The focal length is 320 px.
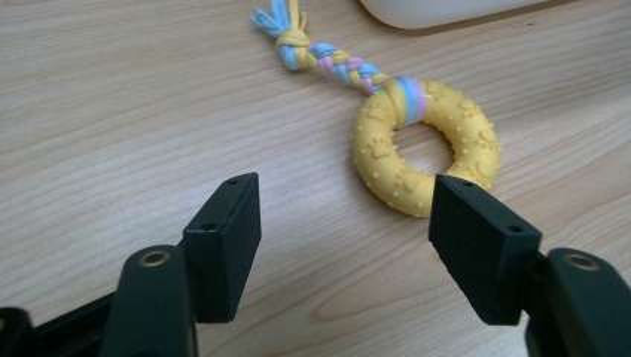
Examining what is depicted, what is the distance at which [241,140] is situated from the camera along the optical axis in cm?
16.2

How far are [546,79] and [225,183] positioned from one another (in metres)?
0.205

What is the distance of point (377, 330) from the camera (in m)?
0.130

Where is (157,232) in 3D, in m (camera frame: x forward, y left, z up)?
(0.140, 0.069, -0.023)

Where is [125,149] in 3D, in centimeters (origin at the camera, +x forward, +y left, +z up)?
(15.5, 9.2, 1.4)

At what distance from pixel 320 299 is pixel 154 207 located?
0.084 metres

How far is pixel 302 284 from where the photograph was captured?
0.136 metres

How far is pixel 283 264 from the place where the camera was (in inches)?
5.45

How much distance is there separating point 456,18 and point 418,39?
0.023 metres

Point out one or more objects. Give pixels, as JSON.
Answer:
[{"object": "ring toy", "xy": [426, 152]}]

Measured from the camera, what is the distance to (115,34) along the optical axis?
0.184m

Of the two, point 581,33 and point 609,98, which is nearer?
point 609,98

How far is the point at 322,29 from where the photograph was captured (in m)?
0.199

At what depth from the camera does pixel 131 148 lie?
15.5cm

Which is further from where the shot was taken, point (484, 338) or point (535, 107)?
point (535, 107)

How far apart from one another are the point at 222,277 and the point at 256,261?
6.9cm

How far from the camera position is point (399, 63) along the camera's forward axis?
192 millimetres

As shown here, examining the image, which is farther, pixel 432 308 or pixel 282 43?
pixel 282 43
